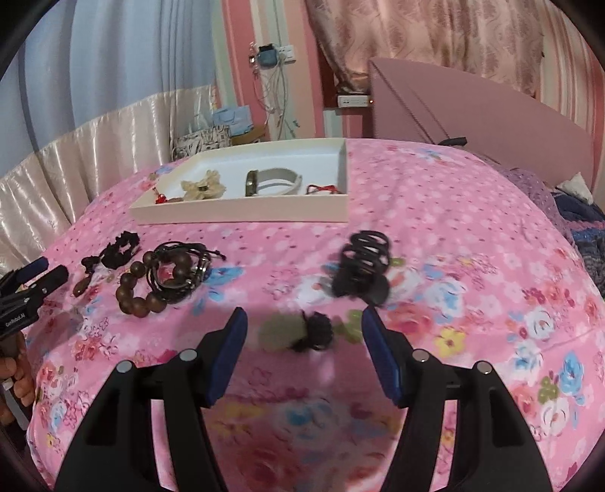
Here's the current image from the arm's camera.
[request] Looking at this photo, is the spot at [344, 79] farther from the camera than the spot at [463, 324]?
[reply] yes
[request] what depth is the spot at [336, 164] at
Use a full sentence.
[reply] The distance between the lens and the spot at [336, 164] is 0.386m.
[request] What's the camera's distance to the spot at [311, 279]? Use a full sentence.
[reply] The distance between the lens and the spot at [311, 279] is 0.193m.
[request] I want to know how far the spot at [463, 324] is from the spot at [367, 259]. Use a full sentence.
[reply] The straight-line distance between the spot at [463, 324] and the spot at [367, 259] is 0.091m.
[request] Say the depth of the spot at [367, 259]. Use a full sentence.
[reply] From the viewpoint of this photo, the spot at [367, 259] is 0.147m away.
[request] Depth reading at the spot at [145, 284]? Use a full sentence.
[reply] The spot at [145, 284] sits 0.204m from the camera.
